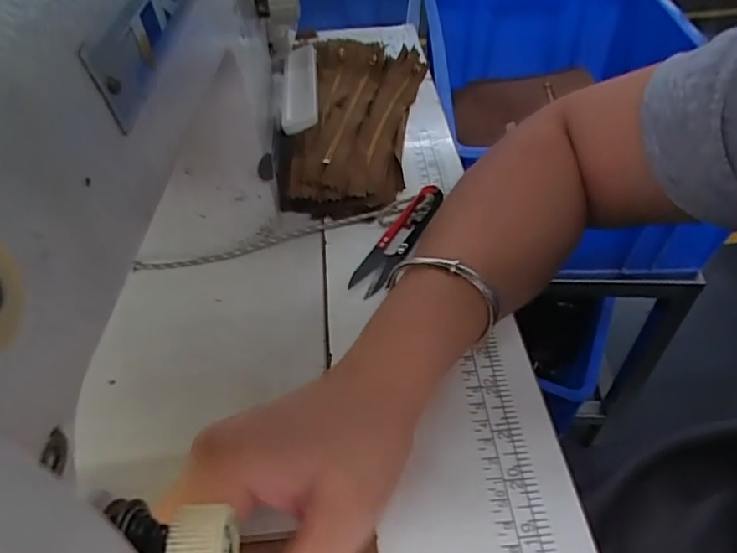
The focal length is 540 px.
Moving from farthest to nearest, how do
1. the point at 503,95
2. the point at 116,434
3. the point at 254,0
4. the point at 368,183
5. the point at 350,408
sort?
the point at 503,95 > the point at 368,183 > the point at 254,0 > the point at 116,434 > the point at 350,408

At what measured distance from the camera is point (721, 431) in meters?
0.41

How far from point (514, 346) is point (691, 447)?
201 mm

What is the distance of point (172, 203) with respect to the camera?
1.080ft

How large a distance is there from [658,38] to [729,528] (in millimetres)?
829

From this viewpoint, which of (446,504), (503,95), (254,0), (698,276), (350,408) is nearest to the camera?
(350,408)

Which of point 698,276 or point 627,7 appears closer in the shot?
point 698,276

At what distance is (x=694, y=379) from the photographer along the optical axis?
1.15 meters

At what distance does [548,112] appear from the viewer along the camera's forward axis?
13.53 inches

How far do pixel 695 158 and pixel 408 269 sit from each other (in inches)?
5.95

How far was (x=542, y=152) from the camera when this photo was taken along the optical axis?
326 millimetres

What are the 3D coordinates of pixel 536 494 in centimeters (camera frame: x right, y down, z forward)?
(7.8, 10.1, 25.2)

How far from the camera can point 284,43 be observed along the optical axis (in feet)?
1.37

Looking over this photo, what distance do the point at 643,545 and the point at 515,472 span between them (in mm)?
187

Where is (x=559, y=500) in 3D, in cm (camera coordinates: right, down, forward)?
(8.8, 10.3, 25.0)

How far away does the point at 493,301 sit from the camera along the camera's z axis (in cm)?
27.6

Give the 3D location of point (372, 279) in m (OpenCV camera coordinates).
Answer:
(0.002, 0.002, 0.344)

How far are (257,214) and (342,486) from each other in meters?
0.21

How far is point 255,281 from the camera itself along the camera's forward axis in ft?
1.14

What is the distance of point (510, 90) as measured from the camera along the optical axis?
841 mm

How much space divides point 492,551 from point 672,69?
25.8 centimetres

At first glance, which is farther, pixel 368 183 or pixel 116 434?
pixel 368 183

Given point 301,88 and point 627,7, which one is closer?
point 301,88
